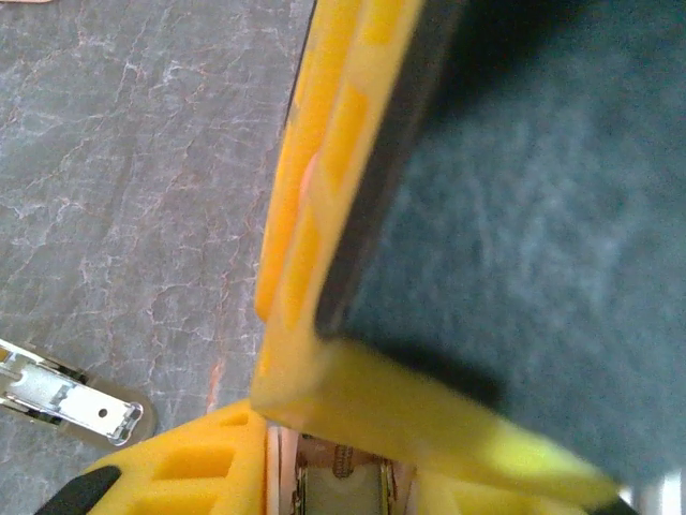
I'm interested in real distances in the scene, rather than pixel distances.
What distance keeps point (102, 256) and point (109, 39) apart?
0.194 meters

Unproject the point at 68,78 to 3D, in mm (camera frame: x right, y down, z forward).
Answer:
(-195, -129, 301)

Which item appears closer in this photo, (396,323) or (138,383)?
(396,323)

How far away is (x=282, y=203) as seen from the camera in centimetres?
6.6

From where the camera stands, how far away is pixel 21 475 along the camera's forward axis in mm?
188

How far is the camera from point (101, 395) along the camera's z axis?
0.626ft

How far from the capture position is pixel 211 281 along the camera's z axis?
240mm

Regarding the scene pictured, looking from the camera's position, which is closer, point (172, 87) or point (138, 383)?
point (138, 383)

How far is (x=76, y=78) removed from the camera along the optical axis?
0.302m

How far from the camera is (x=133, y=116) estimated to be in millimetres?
291

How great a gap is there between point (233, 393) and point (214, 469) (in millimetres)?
149

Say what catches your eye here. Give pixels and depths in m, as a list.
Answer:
- open stapler [70,399]: 0.188 m

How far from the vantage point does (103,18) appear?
33.5cm

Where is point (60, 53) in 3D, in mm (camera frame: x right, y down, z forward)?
(-207, -154, 312)

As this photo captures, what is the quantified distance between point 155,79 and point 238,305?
19.2 centimetres

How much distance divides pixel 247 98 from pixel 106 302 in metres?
0.174

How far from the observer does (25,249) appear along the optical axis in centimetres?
23.8

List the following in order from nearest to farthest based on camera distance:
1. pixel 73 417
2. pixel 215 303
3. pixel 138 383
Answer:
1. pixel 73 417
2. pixel 138 383
3. pixel 215 303
